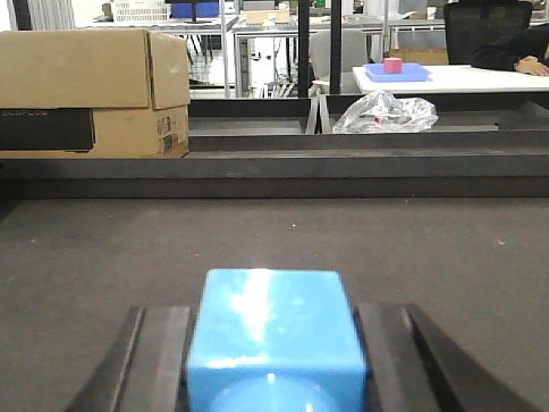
**Question:** The blue block @ (275, 360) from pixel (136, 193), distance?
**Answer:** Approximately 93.3 cm.

**Question:** Let me know the depth of the blue block @ (275, 360).
**Answer:** Approximately 8.9 cm.

**Question:** Give me the range from the camera to pixel (420, 379).
**Answer:** Approximately 9.0 cm.

**Question:** Find the distance between pixel (78, 296) and the camera.
**Answer:** Approximately 70.1 cm.

**Question:** Estimate the distance that separates pixel (172, 234) and pixel (3, 288).
**Answer:** Approximately 24.0 cm.

**Question:** Find the depth of pixel (3, 288).
**Answer:** Approximately 72.4 cm.

**Question:** Tell me: pixel (136, 193) or pixel (354, 289), which is nearer the camera?
**Answer:** Pixel (354, 289).

**Question:** Calculate the distance from pixel (420, 379) to pixel (78, 296).
**Answer:** Approximately 67.1 cm.

